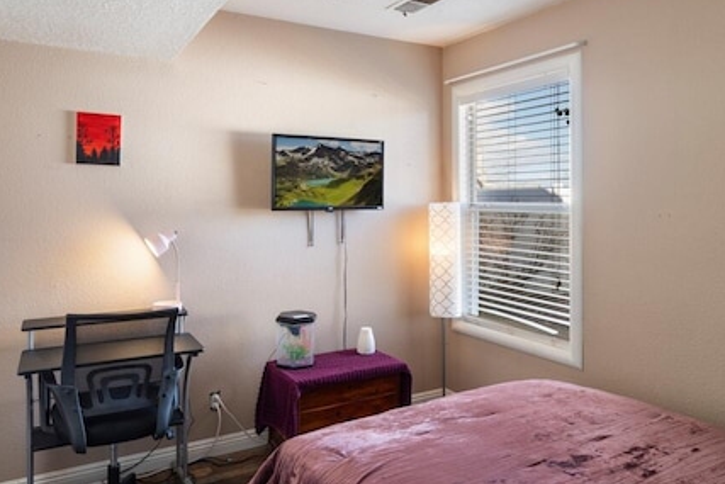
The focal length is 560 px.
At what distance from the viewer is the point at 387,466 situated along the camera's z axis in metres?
1.82

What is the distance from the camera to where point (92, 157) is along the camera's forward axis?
2867 mm

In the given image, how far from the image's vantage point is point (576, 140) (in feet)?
9.61

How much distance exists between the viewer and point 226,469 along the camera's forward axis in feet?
10.4

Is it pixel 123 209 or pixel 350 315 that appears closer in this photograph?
pixel 123 209

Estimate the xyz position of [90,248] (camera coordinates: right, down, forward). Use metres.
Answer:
(-1.41, 0.03, 2.91)

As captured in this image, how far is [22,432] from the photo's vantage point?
283 centimetres

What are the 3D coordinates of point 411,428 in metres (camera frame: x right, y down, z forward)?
(0.18, 0.69, 2.13)

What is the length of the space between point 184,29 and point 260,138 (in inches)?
33.9

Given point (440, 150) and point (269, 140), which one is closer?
point (269, 140)

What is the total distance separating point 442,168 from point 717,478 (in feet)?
8.32

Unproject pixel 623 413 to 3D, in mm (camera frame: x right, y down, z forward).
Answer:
(1061, 690, 2316)

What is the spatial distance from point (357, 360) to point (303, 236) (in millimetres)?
812

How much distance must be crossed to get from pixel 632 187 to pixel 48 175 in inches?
114

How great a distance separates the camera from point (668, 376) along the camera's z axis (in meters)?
2.58

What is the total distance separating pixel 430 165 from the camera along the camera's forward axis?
12.8ft

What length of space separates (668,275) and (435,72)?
208cm

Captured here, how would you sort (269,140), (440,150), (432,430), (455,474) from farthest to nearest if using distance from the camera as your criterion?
(440,150) → (269,140) → (432,430) → (455,474)

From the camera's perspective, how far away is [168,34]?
260cm

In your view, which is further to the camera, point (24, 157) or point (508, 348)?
point (508, 348)

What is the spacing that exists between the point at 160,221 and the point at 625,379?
253 centimetres

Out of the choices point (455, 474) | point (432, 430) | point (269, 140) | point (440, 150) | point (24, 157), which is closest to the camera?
point (455, 474)

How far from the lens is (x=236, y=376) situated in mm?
3316
